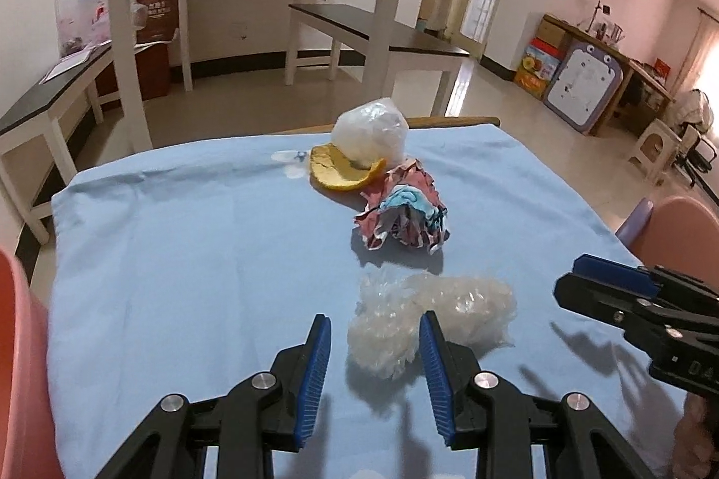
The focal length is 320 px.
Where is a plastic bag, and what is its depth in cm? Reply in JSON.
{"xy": [372, 131], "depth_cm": 23.5}
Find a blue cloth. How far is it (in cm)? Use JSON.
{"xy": [199, 258], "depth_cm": 18.8}
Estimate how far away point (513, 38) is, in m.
2.10
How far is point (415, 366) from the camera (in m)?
0.17
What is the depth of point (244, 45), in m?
1.42
